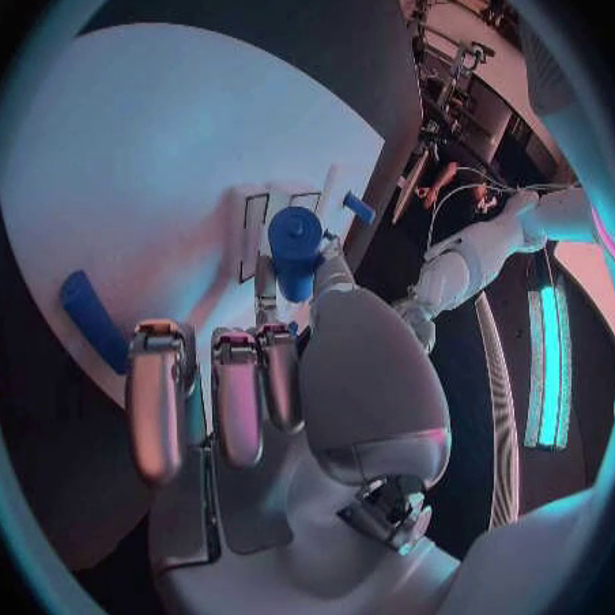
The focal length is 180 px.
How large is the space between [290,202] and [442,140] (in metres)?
0.705

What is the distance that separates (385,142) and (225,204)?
30.5cm

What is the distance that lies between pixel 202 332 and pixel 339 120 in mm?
195

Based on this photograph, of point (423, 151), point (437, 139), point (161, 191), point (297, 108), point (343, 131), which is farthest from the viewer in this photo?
point (423, 151)

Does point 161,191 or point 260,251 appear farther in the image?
point 260,251

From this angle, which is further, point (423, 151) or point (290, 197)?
point (423, 151)

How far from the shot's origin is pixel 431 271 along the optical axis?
31.2cm

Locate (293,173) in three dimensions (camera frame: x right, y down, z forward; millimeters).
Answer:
(-11, -85, 130)

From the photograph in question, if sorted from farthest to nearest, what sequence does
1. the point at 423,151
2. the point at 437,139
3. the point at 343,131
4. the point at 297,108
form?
the point at 423,151, the point at 437,139, the point at 343,131, the point at 297,108

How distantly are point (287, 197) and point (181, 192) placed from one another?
67 mm

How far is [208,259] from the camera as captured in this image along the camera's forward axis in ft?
0.354

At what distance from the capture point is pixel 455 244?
11.99 inches

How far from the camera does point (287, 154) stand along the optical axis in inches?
4.48

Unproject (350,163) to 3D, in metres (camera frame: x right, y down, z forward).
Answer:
(0.053, -0.141, 0.194)

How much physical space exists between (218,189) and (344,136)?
5.54 inches

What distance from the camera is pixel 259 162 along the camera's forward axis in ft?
0.326

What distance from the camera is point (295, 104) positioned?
0.301 feet

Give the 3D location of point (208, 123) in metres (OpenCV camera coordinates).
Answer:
(-0.046, -0.070, 0.062)

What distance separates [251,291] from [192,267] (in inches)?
2.96

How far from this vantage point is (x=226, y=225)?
106 mm

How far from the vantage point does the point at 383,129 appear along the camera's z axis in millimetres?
219

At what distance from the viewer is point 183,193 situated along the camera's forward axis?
0.071 m

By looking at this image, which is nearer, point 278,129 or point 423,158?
point 278,129
